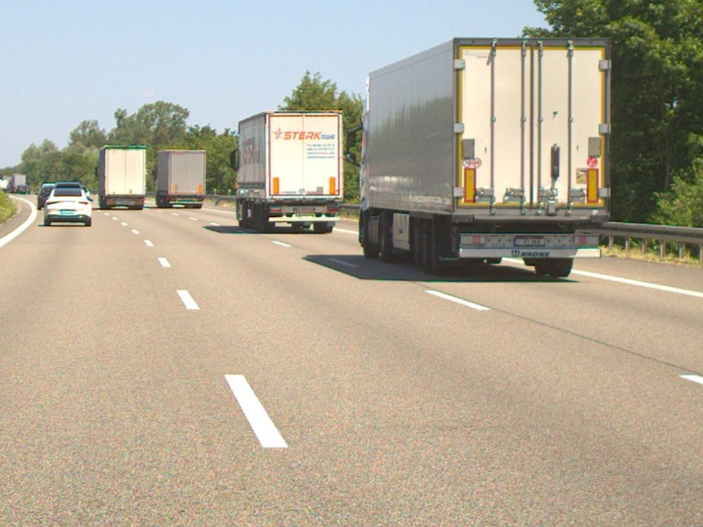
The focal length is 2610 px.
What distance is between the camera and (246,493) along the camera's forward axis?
1292 centimetres

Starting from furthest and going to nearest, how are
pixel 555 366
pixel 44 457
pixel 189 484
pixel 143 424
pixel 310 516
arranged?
pixel 555 366 > pixel 143 424 > pixel 44 457 > pixel 189 484 > pixel 310 516

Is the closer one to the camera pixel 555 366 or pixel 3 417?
pixel 3 417

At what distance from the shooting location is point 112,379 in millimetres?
20318

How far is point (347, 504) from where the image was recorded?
1251cm

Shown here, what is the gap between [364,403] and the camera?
18268mm

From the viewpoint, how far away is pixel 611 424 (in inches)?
667

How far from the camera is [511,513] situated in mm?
12415

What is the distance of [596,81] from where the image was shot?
1650 inches

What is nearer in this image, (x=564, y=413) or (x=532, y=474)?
(x=532, y=474)

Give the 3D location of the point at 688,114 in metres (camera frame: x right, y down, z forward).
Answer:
(8.99, -3.96, 70.16)

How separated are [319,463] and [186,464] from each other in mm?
738

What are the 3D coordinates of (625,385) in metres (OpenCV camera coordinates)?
(2.11, 0.93, 20.23)

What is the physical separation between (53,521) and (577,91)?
30.8 metres

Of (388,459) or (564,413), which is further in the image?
(564,413)

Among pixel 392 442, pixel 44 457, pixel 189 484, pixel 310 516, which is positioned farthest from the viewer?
pixel 392 442

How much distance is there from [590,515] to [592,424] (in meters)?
4.64

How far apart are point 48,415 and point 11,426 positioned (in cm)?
77

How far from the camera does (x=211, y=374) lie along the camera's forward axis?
68.0 feet

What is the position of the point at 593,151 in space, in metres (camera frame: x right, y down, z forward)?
(3.87, -1.78, 41.92)

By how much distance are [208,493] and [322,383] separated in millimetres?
7069

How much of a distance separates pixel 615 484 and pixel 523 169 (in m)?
28.6

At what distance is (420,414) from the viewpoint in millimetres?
17565
